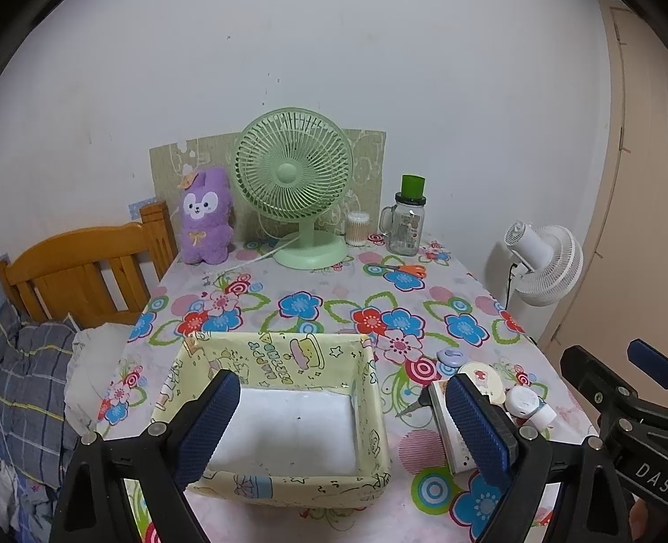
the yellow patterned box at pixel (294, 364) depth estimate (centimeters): 28.5
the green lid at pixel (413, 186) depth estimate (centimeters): 57.3
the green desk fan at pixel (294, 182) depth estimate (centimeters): 44.6
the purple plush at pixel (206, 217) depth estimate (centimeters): 55.9
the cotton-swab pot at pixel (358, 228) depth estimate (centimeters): 66.9
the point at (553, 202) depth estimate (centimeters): 80.2
